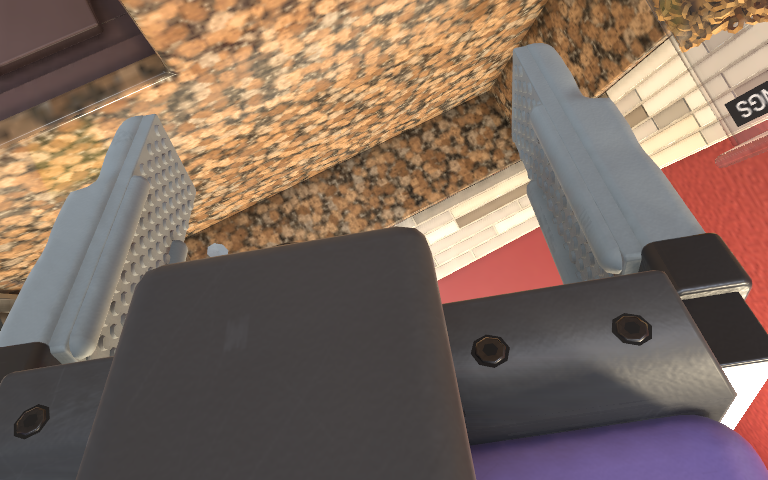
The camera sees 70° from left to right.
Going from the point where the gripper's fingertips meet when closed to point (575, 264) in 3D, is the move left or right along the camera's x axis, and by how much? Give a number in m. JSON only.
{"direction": "right", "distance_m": 0.053}

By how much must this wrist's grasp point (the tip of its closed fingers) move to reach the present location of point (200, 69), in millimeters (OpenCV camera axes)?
(-177, -143, 412)

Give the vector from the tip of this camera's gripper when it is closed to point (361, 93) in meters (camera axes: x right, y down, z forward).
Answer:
(-0.023, -0.195, 0.702)

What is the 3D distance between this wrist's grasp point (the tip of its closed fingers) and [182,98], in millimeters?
510

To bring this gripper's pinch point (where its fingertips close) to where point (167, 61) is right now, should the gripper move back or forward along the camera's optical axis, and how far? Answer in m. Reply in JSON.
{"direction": "forward", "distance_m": 0.372}

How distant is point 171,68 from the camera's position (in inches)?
21.30

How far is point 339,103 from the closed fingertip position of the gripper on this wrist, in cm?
72.0

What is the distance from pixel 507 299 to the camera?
0.075 meters

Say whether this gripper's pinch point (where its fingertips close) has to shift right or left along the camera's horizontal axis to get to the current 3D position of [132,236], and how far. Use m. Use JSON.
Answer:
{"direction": "left", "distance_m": 0.042}

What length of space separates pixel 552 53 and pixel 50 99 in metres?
0.552

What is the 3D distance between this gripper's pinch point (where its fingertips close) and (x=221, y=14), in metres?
0.407

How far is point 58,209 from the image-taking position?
711 mm

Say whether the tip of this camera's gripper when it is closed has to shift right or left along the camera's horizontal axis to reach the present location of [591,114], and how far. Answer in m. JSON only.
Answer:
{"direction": "right", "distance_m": 0.055}

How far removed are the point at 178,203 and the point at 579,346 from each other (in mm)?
118

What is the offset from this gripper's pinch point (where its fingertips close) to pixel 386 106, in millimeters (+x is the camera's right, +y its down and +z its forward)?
(16, -204, 822)

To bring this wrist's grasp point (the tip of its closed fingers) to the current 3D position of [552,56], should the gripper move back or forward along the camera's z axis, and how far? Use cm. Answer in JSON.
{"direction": "back", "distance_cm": 1.9}

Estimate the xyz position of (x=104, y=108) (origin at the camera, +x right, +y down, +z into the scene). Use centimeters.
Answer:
(-27.8, -13.1, 54.7)

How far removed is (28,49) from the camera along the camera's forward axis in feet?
1.829

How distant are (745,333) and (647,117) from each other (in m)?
0.833

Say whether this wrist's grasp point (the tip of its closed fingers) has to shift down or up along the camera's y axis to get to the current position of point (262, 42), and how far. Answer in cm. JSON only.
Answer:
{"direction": "up", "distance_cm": 17.4}
